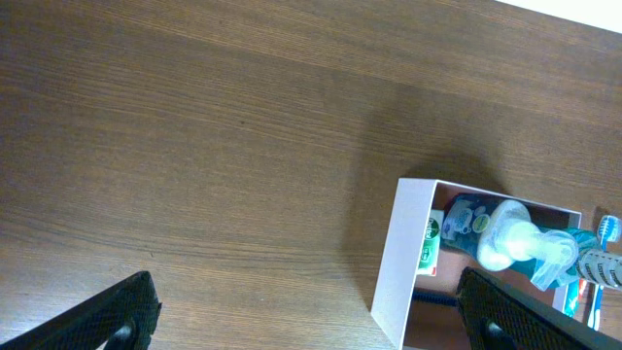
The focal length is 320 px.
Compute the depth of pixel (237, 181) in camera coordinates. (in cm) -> roughly 39.8 cm
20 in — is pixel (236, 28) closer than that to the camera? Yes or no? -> yes
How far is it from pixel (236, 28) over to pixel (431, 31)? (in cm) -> roughly 26.5 cm
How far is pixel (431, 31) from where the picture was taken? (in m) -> roughly 0.436 m
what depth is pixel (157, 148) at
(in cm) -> roughly 38.3 cm
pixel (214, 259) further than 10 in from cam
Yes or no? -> yes
